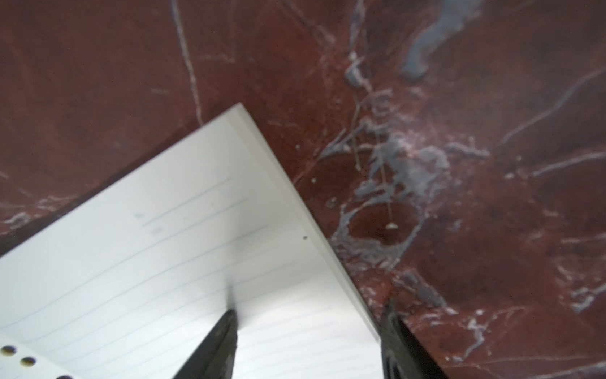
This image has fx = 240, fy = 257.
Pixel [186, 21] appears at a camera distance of 0.05m.
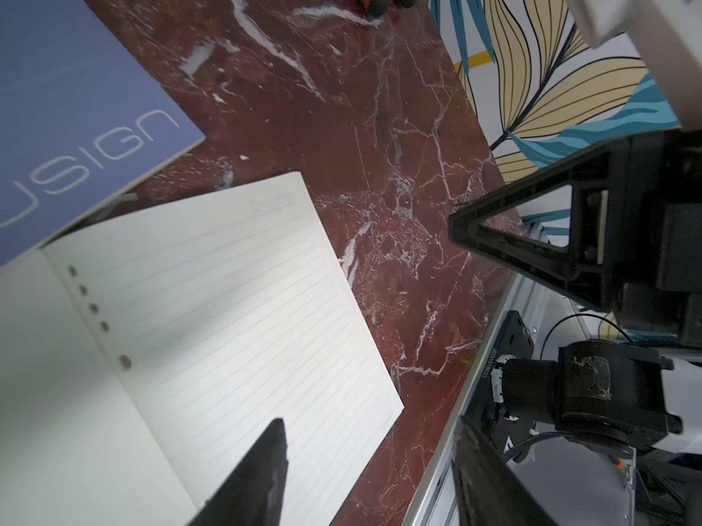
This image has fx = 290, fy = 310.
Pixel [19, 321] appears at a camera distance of 0.14m.
